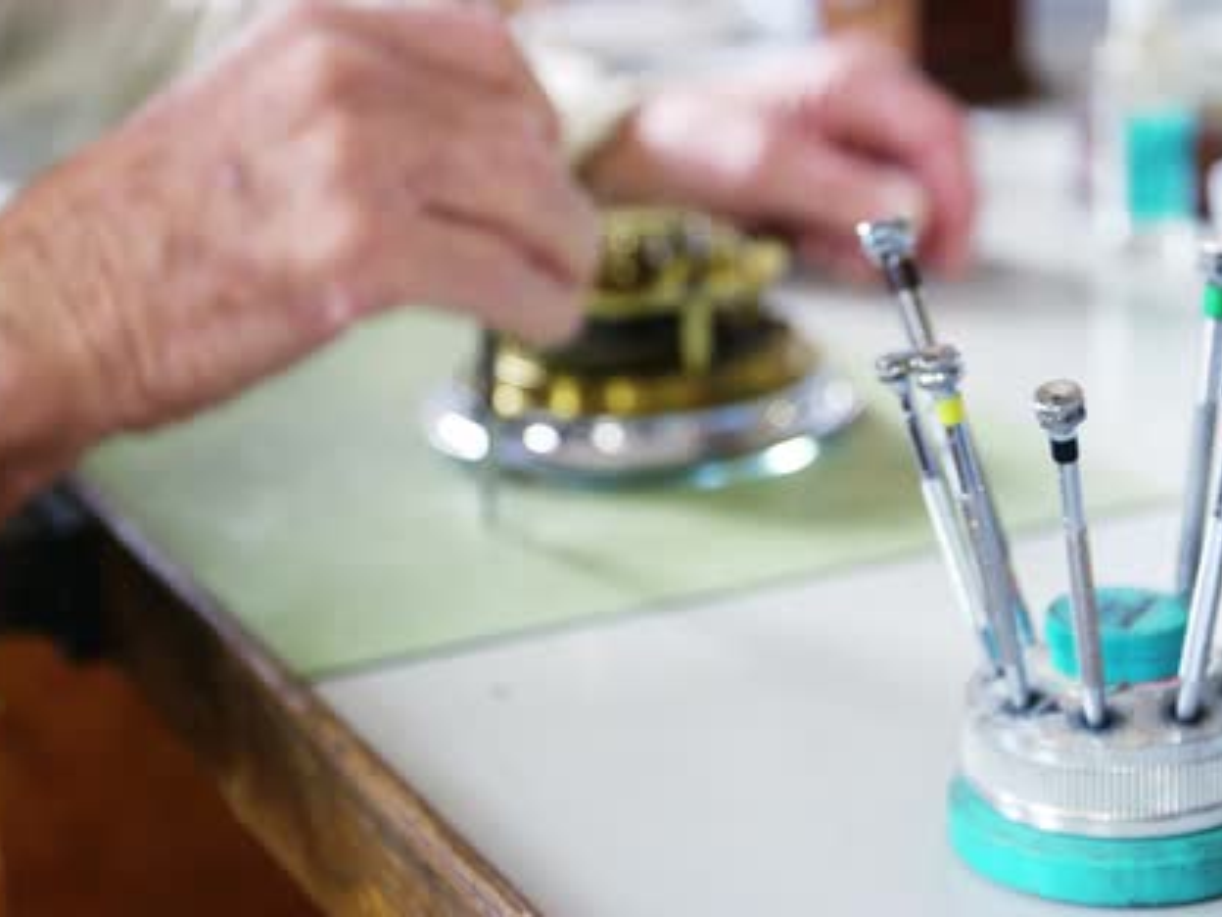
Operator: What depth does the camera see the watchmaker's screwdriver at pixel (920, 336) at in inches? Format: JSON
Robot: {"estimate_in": 27.9}
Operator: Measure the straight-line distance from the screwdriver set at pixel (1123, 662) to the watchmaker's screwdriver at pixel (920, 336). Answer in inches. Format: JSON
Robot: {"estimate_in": 3.2}
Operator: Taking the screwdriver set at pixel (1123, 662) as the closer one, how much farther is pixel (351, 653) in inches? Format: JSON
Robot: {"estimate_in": 6.3}
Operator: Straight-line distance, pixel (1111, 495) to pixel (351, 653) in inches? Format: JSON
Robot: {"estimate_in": 8.6}
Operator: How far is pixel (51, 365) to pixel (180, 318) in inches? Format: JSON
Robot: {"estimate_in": 1.6}
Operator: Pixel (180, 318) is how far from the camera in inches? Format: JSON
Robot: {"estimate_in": 36.7}
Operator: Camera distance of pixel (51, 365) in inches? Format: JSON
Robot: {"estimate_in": 35.9}
